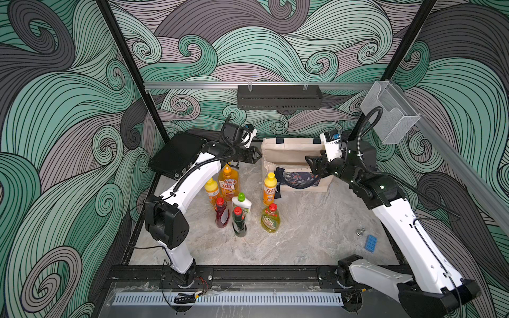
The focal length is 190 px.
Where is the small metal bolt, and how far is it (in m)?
(359, 232), 0.848 m
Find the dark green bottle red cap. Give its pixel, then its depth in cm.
(240, 228), 77.3 cm
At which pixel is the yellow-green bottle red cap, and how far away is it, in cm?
(271, 220), 79.1 cm
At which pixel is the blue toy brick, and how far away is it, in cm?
(370, 244), 81.6 cm
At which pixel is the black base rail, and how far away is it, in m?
(207, 278), 0.744 m
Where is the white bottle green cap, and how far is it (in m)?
(240, 201), 0.783 m
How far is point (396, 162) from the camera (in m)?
0.90
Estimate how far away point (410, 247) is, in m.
0.41
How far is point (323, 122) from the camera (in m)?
1.17
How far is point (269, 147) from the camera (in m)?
0.92
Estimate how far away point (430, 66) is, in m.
0.73
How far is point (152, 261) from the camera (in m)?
0.79
